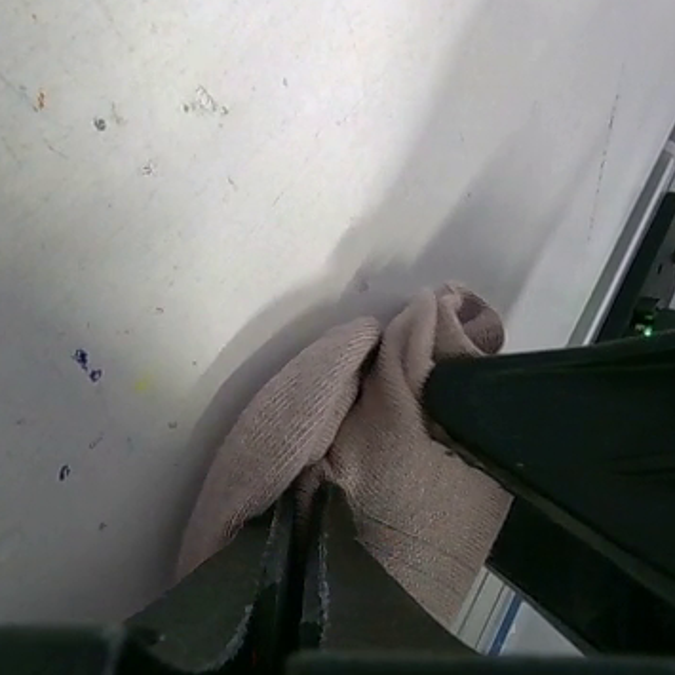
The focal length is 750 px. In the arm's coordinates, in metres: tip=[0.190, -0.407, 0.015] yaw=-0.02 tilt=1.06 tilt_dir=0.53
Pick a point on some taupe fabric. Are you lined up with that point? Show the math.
Taupe fabric: pixel (337, 419)
Going straight down, the gripper lands at: (308, 498)
Offset right in the image ≈ 0.005 m
Offset up in the image ≈ 0.017 m
Image right, in the arm's axes = (cos(yaw), sin(yaw)) = (cos(-0.02), sin(-0.02)) = (1.000, -0.020)
Image up, in the arm's axes = (-sin(yaw), cos(yaw)) = (0.020, 1.000)
Move = offset right × image right + offset up × image up = 0.005 × (1.000, -0.020) + 0.017 × (0.020, 1.000) = (0.005, 0.017) m
Goal = tip + move = (0.190, -0.407) + (0.005, 0.017) = (0.195, -0.390) m
Length of the move = √(0.005² + 0.017²) = 0.018 m
Lined up (within 0.02 m)? 0.018 < 0.02, so yes
